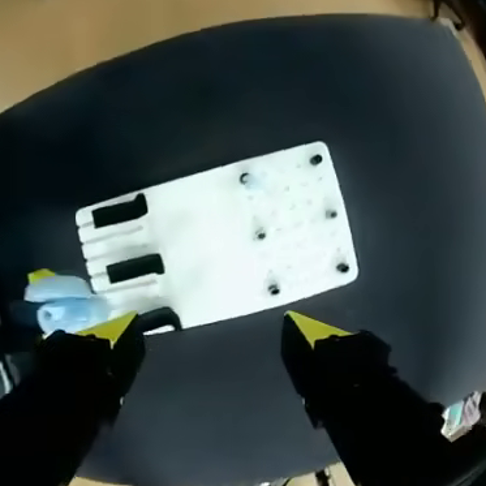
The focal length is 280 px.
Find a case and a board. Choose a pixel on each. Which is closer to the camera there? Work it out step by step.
Case: at (65, 304), depth ≈ 15.2 cm
Board: at (216, 235), depth ≈ 28.8 cm
Compare the depths: 15.2 < 28.8
Closer to the camera: case
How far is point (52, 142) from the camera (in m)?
0.300
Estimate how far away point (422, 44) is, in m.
0.291
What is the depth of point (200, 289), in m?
0.287
